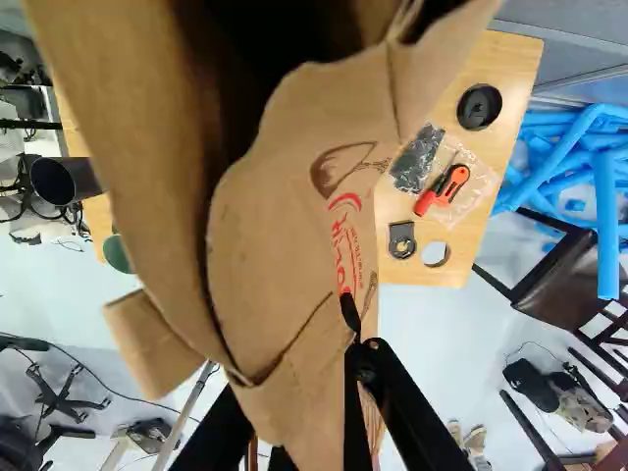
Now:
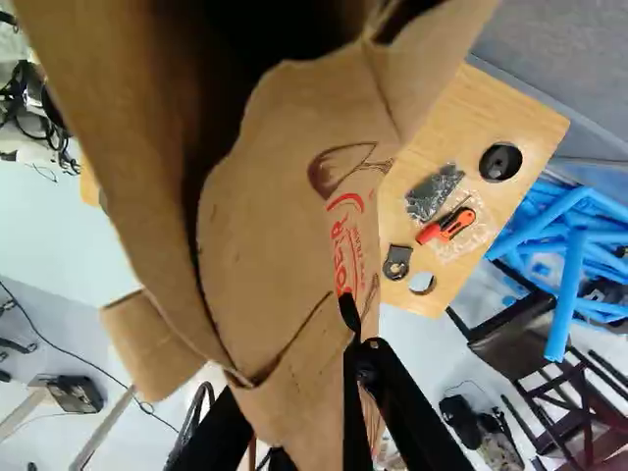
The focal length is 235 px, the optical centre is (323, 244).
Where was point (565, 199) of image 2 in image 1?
[578, 124]
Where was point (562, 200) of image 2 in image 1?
[575, 126]
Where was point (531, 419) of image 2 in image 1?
[605, 366]
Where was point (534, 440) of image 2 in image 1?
[615, 387]
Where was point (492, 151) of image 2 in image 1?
[467, 98]
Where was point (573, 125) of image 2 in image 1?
[551, 44]
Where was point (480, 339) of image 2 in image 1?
[524, 296]
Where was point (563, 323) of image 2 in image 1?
[611, 256]
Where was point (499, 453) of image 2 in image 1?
[582, 410]
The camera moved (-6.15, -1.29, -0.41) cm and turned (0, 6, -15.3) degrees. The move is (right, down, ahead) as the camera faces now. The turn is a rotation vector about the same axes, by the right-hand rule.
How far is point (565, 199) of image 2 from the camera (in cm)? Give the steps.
Match in image 1: (578, 124)
Lens distortion: too large to triangulate
Depth ≈ 105.6 cm
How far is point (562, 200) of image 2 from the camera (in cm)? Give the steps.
Match in image 1: (575, 126)
Lens distortion: too large to triangulate
Depth ≈ 105.7 cm
